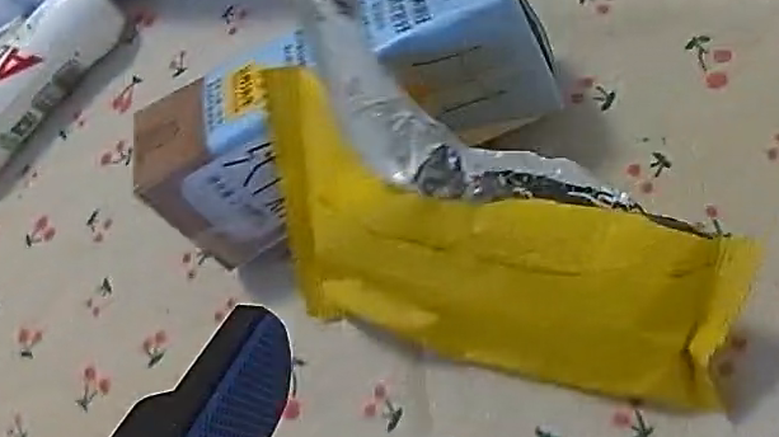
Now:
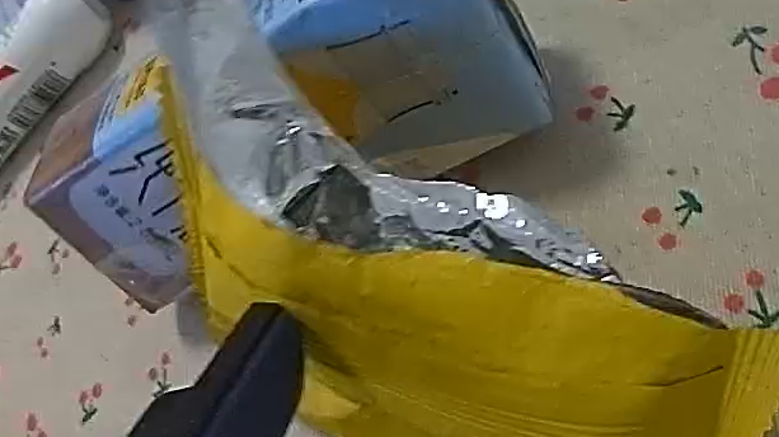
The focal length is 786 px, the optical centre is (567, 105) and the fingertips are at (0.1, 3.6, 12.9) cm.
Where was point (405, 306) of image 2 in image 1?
[505, 238]
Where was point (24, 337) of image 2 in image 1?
[70, 300]
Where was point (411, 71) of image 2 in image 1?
[473, 79]
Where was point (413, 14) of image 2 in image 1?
[482, 41]
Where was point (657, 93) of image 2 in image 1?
[631, 83]
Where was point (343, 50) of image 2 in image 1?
[425, 65]
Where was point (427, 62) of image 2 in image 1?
[485, 73]
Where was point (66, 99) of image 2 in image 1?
[83, 86]
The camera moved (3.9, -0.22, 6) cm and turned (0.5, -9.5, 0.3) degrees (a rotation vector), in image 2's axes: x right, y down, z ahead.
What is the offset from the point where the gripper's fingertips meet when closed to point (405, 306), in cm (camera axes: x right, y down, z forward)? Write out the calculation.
Same point in image 1: (505, 238)
Lens distortion: small
With the camera's turn undone = (505, 238) rotated by (-0.5, 9.5, -0.3) degrees = (636, 245)
Parallax in x = 636 − 405 = 231 px
Pixels from centre = 636 − 567 = 69 px
Depth = (focal length × move right − pixels from centre × move ahead) ÷ parallax = (786 × 3.9 − 69 × 6) ÷ 231 = (3065.4 − 414) ÷ 231 = 2651.4 ÷ 231 = 11.5 cm
Right of the camera ≈ -2.5 cm
Down from the camera ≈ 3.1 cm
Offset = (right, down, depth) − fingertips = (-2.5, 3.1, 11.5) − (0.1, 3.6, 12.9) = (-2.6, -0.5, -1.4) cm
Between the fingers? maybe
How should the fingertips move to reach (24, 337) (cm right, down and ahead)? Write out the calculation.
Same point in image 1: (70, 300)
Lens distortion: too large to triangulate
Depth ≈ 20.4 cm
Right of the camera ≈ -17.8 cm
Down from the camera ≈ 7.6 cm
Offset = (right, down, depth) − fingertips = (-17.8, 7.6, 20.4) − (0.1, 3.6, 12.9) = (-17.9, 4.0, 7.5) cm
Between the fingers? no
